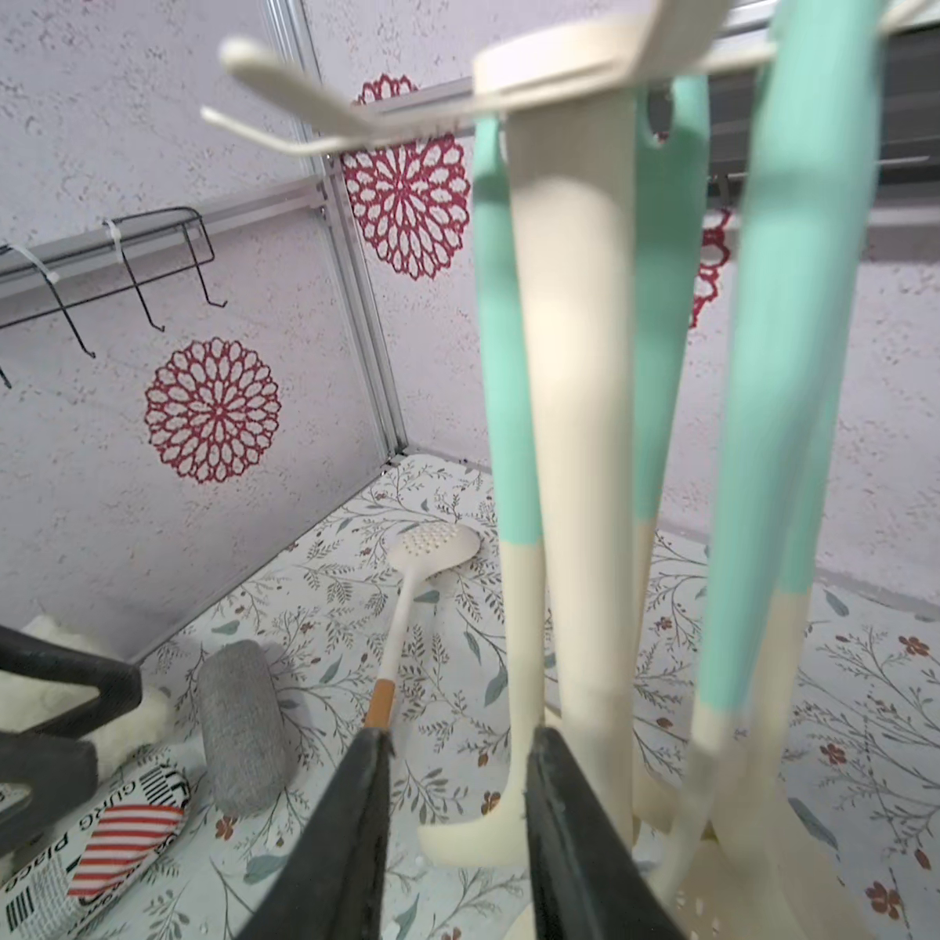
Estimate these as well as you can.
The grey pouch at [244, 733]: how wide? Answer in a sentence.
To grasp the grey pouch at [244, 733], the gripper must open about 6.9 centimetres.
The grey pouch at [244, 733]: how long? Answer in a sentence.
In the real world, the longest dimension of the grey pouch at [244, 733] is about 15.2 centimetres.
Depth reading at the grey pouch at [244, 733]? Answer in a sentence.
The grey pouch at [244, 733] lies at roughly 43.3 centimetres from the camera.
